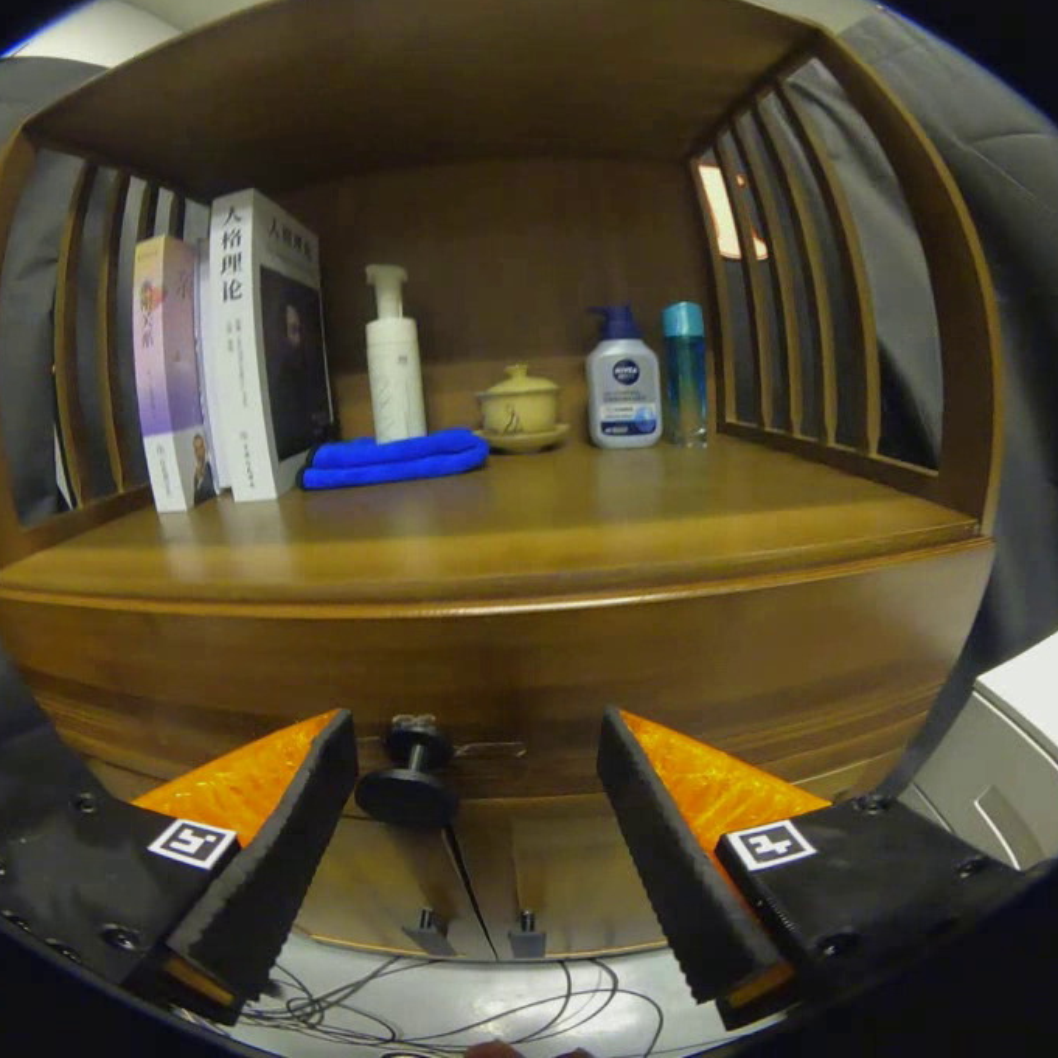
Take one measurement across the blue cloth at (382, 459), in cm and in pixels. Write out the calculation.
Real size: about 13.2 cm
Edges: (303, 468), (488, 448)
Size in pixels = sqrt((488 - 303)^2 + (468 - 448)^2) = 186 px
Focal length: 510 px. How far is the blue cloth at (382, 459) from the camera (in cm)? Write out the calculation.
Depth = focal length * real size / size in pixels = 510 * 13.2 / 186 = 36.2 cm
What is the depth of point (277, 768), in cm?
10.3
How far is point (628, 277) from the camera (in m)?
0.451
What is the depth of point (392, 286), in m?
0.380
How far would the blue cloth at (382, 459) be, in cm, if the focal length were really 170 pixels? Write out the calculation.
Depth = focal length * real size / size in pixels = 170 * 13.2 / 186 = 12.1 cm
